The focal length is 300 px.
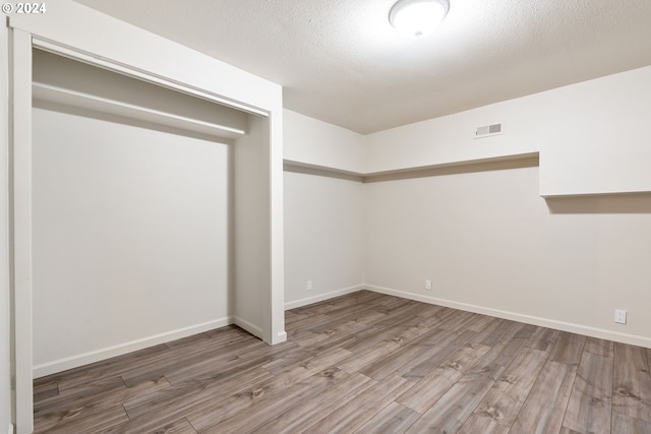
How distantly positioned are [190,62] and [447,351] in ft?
11.0

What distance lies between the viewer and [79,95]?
7.52 feet

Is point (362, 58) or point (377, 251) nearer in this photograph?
point (362, 58)

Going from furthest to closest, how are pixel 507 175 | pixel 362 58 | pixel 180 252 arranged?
1. pixel 507 175
2. pixel 180 252
3. pixel 362 58

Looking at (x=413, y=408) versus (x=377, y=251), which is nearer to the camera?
(x=413, y=408)

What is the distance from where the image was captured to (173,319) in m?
3.04

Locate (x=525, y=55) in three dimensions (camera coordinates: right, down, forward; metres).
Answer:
(1.65, -1.33, 2.47)

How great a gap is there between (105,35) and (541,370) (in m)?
4.04

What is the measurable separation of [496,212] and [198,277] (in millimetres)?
3619

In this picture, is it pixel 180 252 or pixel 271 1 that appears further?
pixel 180 252

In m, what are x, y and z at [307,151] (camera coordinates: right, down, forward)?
(-0.24, -0.87, 3.99)

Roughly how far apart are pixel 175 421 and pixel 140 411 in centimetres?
29

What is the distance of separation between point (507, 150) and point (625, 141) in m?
0.95

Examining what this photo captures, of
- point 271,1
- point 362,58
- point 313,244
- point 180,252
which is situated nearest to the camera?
point 271,1

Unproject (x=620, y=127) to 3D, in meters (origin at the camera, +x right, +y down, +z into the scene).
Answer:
(2.70, -0.82, 2.74)

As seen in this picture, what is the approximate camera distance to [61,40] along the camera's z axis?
182 cm

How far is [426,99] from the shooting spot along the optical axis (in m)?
3.42

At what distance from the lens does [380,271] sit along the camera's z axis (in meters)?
4.96

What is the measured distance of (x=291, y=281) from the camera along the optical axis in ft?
13.5

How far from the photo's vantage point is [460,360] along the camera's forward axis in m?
2.60

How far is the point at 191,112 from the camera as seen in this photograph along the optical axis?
115 inches

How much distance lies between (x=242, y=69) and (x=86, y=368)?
2867 mm

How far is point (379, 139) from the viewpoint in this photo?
4652mm
